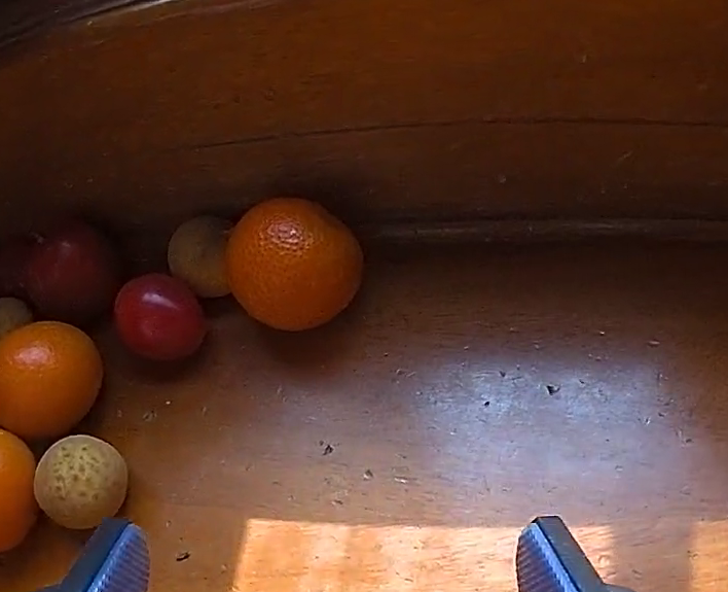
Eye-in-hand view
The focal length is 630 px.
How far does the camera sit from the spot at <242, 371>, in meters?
About 0.17 meters.
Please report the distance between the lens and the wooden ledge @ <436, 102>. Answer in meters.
About 0.15 meters.
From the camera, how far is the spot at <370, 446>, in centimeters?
About 15 centimeters.
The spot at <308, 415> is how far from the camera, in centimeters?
About 16 centimeters.
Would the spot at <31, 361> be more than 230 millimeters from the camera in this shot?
Nope.
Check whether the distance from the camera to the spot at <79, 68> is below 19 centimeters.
Yep.
